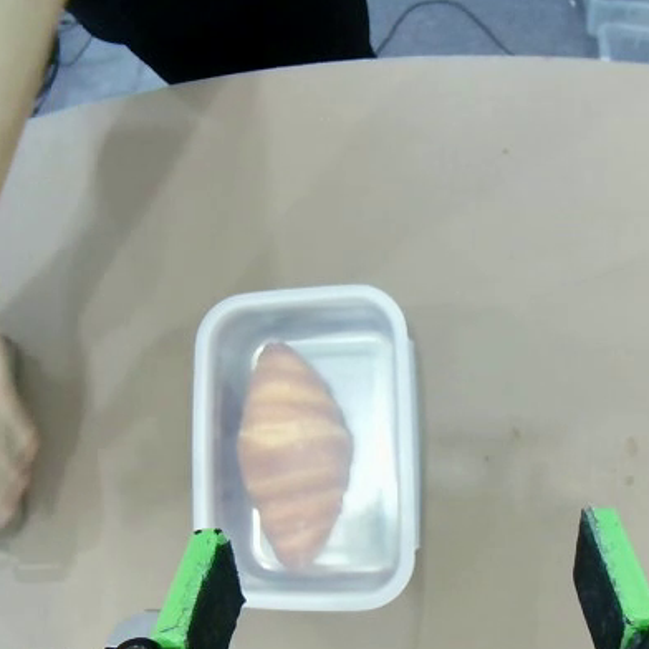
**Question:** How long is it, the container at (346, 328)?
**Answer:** 0.195 metres.

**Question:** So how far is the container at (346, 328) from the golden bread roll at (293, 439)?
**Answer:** 0.086 metres.

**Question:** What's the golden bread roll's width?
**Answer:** 0.072 metres.

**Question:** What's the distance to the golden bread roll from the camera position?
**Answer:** 0.360 metres.

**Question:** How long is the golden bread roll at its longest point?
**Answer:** 0.125 metres.

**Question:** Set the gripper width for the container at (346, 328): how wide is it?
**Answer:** 0.137 metres.

